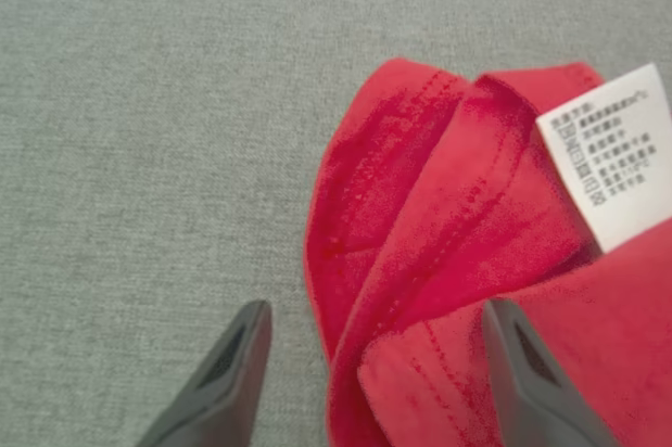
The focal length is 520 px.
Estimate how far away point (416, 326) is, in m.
0.118
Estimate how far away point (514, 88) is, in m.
0.121
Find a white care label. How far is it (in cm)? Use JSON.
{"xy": [609, 133], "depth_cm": 11.3}
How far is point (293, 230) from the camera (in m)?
0.149
